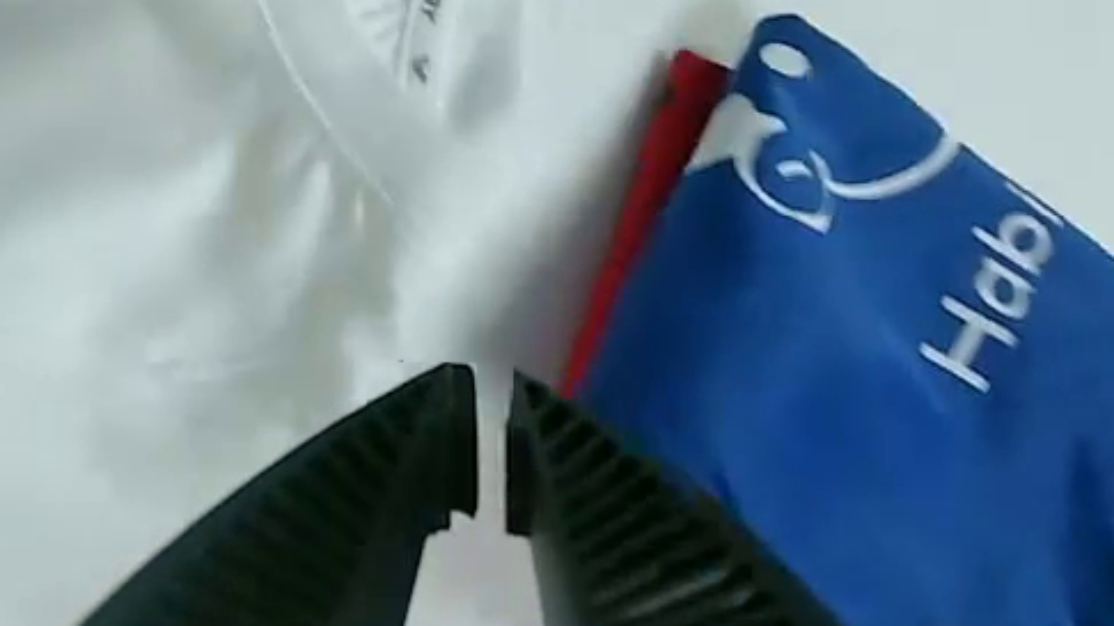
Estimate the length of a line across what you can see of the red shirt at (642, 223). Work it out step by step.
True size ≈ 9.1 cm
Edges: (585, 379), (704, 56)
Size in pixels = sqrt((704 - 585)^2 + (379 - 56)^2) = 344 px
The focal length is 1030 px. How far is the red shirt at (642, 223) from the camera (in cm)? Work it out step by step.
Depth = focal length * true size / size in pixels = 1030 * 9.1 / 344 = 27.2 cm
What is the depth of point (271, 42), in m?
0.239
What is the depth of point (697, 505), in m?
0.108
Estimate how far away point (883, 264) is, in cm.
25.5
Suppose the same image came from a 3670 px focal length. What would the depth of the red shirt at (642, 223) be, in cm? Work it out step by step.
Depth = focal length * true size / size in pixels = 3670 * 9.1 / 344 = 97.1 cm
